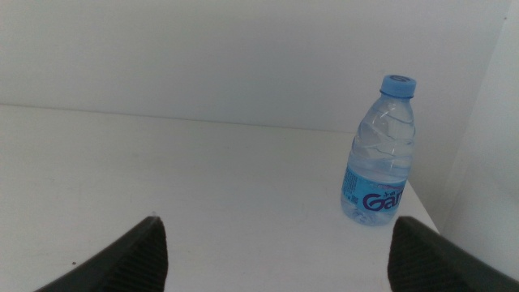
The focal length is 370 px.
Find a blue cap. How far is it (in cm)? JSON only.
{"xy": [399, 85], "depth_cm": 34.0}
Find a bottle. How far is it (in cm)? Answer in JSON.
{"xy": [383, 145], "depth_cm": 36.7}
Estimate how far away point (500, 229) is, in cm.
49.1
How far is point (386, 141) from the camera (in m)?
0.366
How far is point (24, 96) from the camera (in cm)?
63.4
